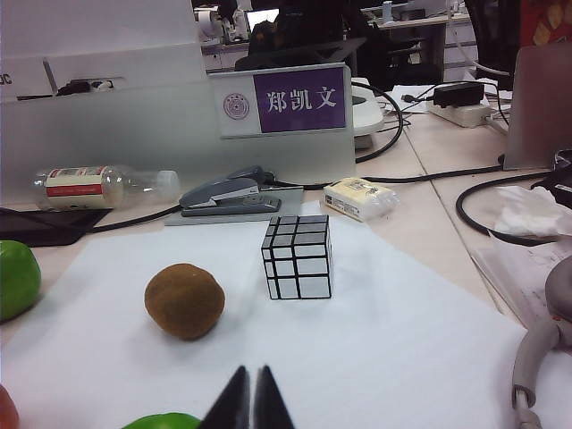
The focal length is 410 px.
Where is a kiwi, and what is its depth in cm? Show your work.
Pixel: (185, 301)
Opposite edges: (157, 272), (212, 327)
Apparent size = √((212 − 157)² + (327 − 272)²) = 78 px
Physical size ≈ 6.8 cm
Depth = focal length × physical size / apparent size = 410 × 6.8 / 78 = 35.7 cm
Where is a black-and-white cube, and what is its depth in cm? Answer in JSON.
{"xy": [297, 256], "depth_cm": 35.4}
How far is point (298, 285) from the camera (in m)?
0.368
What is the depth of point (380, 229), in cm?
47.4
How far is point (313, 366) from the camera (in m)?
0.304
